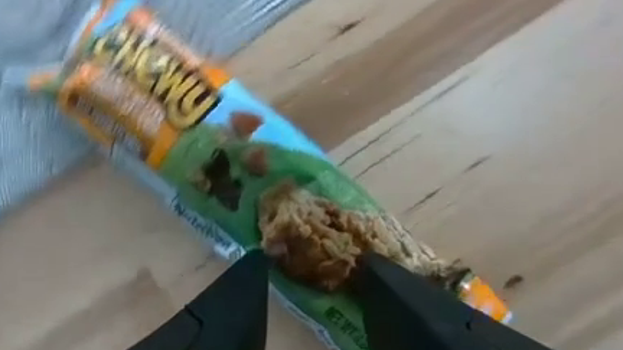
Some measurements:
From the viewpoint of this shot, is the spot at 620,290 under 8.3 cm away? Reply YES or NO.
NO
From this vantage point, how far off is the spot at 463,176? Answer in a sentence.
I'd estimate 13.0 cm.
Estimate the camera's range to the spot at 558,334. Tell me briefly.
Looks like 12.9 cm.
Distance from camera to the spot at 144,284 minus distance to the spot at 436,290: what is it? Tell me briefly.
Looks like 4.4 cm.
